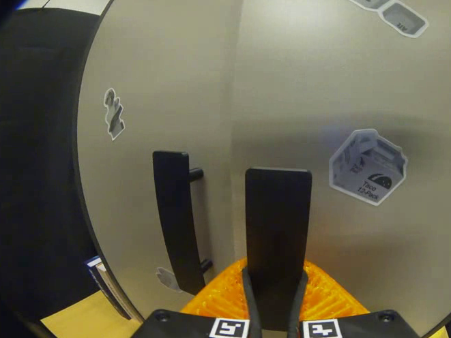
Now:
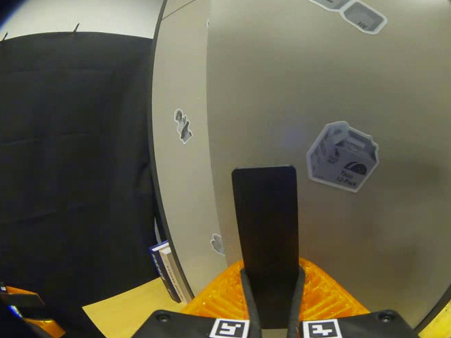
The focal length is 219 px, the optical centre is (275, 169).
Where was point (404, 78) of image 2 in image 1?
[443, 90]
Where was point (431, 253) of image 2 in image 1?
[439, 264]
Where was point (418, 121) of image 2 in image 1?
[450, 136]
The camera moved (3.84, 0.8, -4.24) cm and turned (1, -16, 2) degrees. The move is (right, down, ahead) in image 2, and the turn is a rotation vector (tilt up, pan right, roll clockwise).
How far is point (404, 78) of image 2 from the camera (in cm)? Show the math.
In image 1: (443, 90)
Lens distortion: too large to triangulate
Estimated depth ≈ 10.4 cm
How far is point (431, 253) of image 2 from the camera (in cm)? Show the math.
In image 1: (439, 264)
Lens distortion: too large to triangulate
Estimated depth ≈ 11.7 cm
